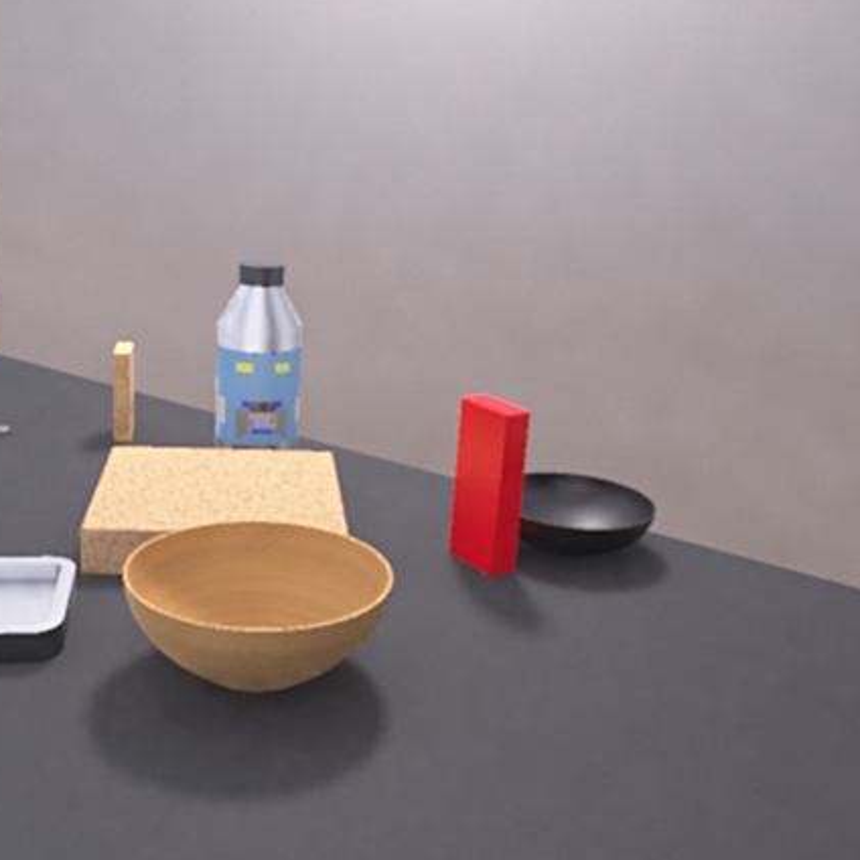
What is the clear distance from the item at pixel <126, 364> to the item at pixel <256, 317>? Roughly 61 millimetres.
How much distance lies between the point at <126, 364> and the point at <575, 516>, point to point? Roughly 313 millimetres.
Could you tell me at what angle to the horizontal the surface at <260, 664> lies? Roughly 61 deg.
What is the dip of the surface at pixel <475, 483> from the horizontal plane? Roughly 90 deg.
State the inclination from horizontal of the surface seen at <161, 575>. Roughly 64 deg.
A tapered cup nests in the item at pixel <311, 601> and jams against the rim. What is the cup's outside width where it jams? Roughly 110 millimetres.
